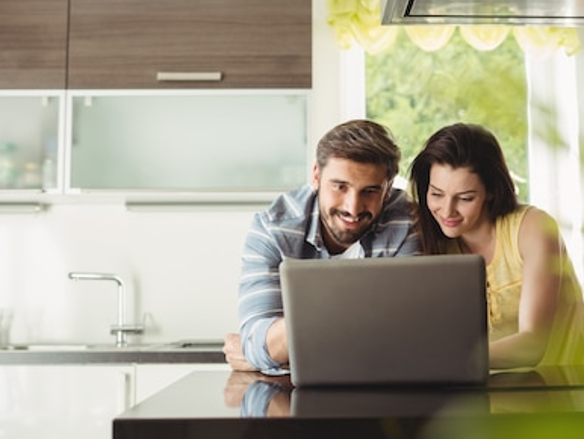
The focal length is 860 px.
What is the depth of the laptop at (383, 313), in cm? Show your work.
Endpoints: (284, 321), (487, 317)
Actual size ~ 33.4 cm
Apparent size = sqrt((487 - 284)**2 + (321 - 317)**2) = 203 px
Depth = focal length * actual size / apparent size = 860 * 33.4 / 203 = 141.5 cm
